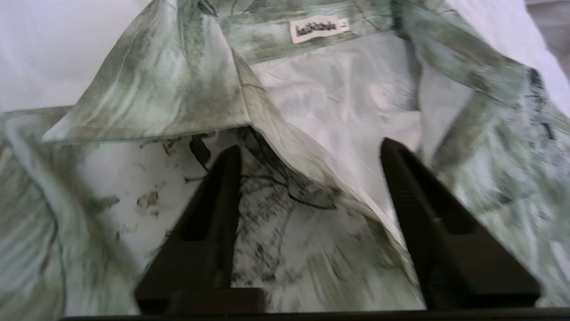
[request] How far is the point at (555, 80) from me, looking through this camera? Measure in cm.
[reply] 38.1 centimetres
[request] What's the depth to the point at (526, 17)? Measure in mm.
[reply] 407 millimetres
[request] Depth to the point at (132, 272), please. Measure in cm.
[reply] 13.4 centimetres
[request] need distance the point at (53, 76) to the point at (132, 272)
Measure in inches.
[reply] 4.4 inches
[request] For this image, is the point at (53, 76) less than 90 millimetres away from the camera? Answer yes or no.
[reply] no
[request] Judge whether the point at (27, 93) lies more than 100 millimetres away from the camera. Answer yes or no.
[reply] yes
